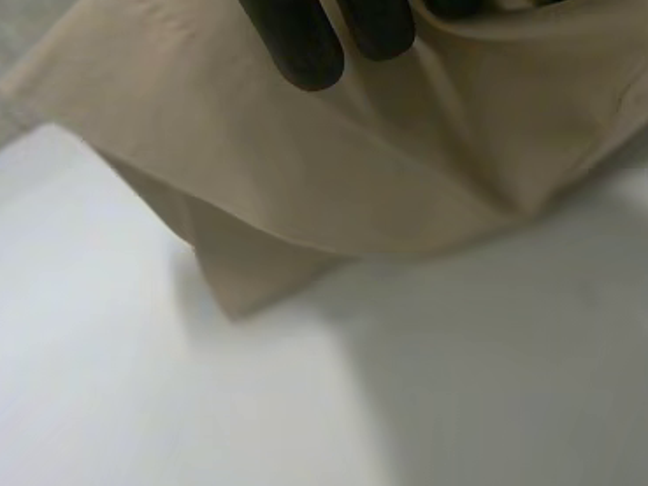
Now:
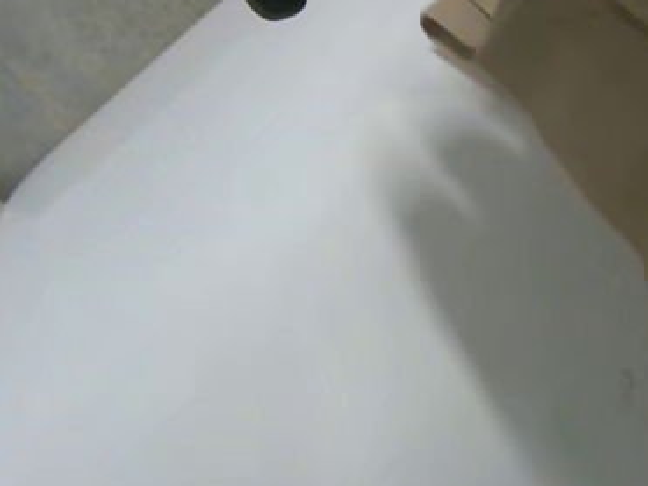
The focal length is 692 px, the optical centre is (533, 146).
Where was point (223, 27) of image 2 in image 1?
[45, 151]
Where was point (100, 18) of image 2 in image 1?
out of view
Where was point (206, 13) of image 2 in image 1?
[32, 130]
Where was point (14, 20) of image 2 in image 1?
out of view
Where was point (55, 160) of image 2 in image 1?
out of view
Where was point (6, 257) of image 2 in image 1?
out of view
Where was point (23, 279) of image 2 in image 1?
out of view
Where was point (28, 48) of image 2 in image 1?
out of view
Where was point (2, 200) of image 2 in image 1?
out of view
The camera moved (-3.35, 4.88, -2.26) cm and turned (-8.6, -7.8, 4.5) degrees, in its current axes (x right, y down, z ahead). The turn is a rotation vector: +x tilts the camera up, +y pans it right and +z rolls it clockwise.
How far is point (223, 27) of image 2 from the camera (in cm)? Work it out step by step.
In image 1: (45, 151)
Lens distortion: too large to triangulate
Depth by eye ≈ 56.0 cm
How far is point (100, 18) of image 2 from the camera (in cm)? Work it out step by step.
In image 1: out of view, so can't triangulate
Depth by eye ≈ 56.9 cm
